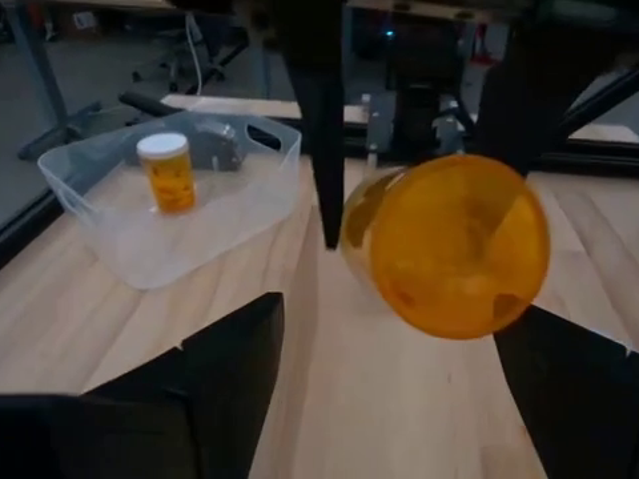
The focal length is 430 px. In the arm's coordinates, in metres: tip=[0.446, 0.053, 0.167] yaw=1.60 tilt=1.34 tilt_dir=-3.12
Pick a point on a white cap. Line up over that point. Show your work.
White cap: at (161, 145)
Where the gripper would land: (398, 318)
Error right in the image ≈ -0.197 m
Error up in the image ≈ 0.311 m
Image right, in the arm's axes = (cos(yaw), sin(yaw)) = (cos(1.60), sin(1.60)) = (-0.029, 1.000)
Image up, in the arm's axes = (-sin(yaw), cos(yaw)) = (-1.000, -0.029)
Move = error right × image right + error up × image up = -0.197 × (-0.029, 1.000) + 0.311 × (-1.000, -0.029) = (-0.305, -0.206) m
Goal = tip + move = (0.446, 0.053) + (-0.305, -0.206) = (0.141, -0.153) m
Length of the move = √((-0.305)² + (-0.206)²) = 0.368 m
Lined up to begin with (within 0.02 m)? 0.368 ≥ 0.02, so no
